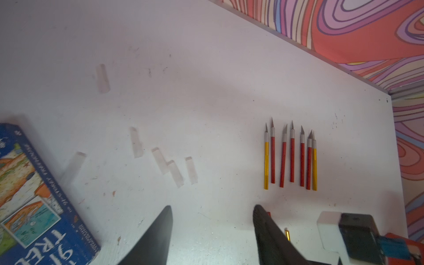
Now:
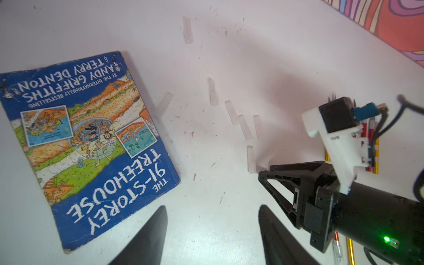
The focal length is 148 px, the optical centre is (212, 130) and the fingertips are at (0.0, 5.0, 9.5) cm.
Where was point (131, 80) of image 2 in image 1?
[21, 154]
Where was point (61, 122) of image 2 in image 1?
out of view
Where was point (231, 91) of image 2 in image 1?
[158, 136]
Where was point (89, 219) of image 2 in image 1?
out of view
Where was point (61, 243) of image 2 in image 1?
out of view
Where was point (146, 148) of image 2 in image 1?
[45, 231]
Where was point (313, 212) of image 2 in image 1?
out of view
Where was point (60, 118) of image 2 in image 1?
out of view
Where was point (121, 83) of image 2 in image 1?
[7, 161]
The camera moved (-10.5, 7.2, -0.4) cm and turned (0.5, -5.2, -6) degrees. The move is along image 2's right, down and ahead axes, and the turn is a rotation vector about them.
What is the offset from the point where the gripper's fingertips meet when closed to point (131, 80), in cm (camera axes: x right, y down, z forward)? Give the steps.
In image 1: (21, 154)
Lens distortion: small
Without the rotation = (21, 154) rotated by (-0.5, 5.2, 6) degrees = (52, 135)
Shift in x = 52 - 131 = -79 px
Pixels from centre = 52 - 212 = -160 px
Depth = (focal length × move right - pixels from centre × move ahead) / shift = (148 × (-10.5) - (-160) × (-0.4)) / (-79) = (-1554 - 64) / (-79) = -1618 / (-79) = 20.5 cm
Right of the camera ≈ -11.3 cm
Down from the camera ≈ -6.5 cm
Offset = (right, down, depth) - fingertips = (-11.3, -6.5, 20.5) - (0.0, 5.0, 9.5) = (-11.3, -11.5, 11.0) cm
If I closed now, would that point be between the fingertips? no
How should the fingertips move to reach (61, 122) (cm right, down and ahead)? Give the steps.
In image 1: out of view, so can't triangulate
Depth by eye ≈ 17.2 cm
Right of the camera = (x - centre x) × depth / focal length = (61 - 212) × 17.2 / 148 = -17.5 cm
Down from the camera = (y - centre y) × depth / focal length = (122 - 130) × 17.2 / 148 = -0.9 cm
Offset = (right, down, depth) - fingertips = (-17.5, -0.9, 17.2) - (0.0, 5.0, 9.5) = (-17.5, -5.9, 7.7) cm
If I closed now, would that point be between the fingertips? no
